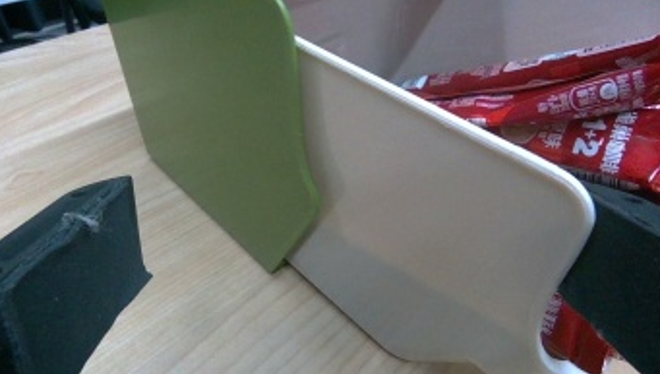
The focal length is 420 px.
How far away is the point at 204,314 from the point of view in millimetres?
179

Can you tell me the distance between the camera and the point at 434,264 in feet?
0.35

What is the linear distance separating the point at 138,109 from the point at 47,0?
194.3 cm

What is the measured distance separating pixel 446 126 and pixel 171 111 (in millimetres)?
147

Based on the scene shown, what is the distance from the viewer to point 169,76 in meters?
0.17

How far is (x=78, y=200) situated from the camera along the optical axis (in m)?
0.07

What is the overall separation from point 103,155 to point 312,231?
170 mm

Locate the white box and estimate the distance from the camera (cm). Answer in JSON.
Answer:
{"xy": [438, 239], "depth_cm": 10.0}

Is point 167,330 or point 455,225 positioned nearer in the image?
point 455,225

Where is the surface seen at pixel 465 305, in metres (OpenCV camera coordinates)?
(0.033, 0.029, 0.106)

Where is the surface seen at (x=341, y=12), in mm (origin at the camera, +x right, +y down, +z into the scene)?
(5, -77, 186)

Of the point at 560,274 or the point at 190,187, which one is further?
the point at 190,187

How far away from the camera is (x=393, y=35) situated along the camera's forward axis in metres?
0.22

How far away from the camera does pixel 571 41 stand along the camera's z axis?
0.18 meters

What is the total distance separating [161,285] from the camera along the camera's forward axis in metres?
0.19

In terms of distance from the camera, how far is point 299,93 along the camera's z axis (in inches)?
4.68

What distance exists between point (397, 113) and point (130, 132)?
238 millimetres

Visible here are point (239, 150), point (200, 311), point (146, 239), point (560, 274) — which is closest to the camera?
point (560, 274)
